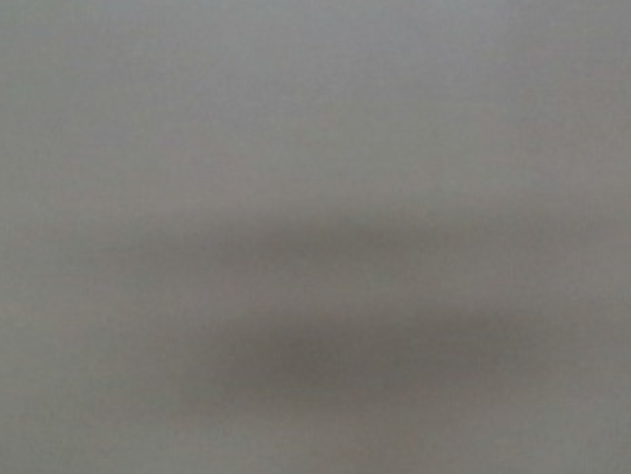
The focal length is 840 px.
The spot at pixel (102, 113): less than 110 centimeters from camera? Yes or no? yes
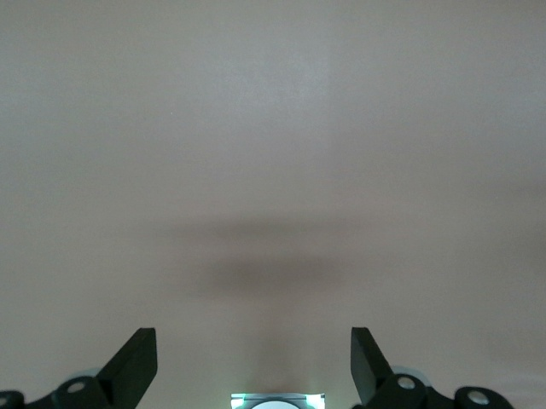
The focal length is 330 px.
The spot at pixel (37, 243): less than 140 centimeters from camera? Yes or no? yes
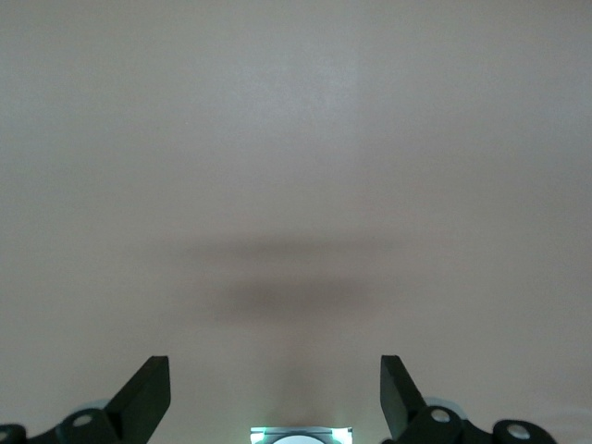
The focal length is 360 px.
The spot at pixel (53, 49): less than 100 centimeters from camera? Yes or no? yes
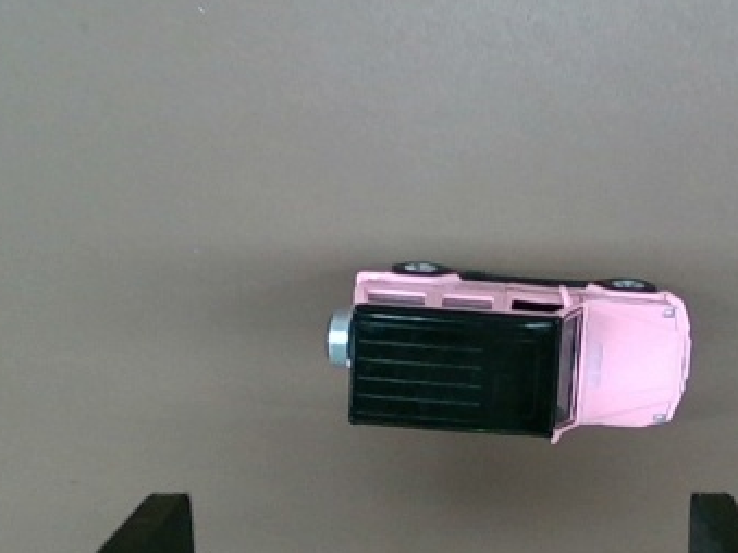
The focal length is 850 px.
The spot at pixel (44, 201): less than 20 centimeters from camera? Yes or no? no
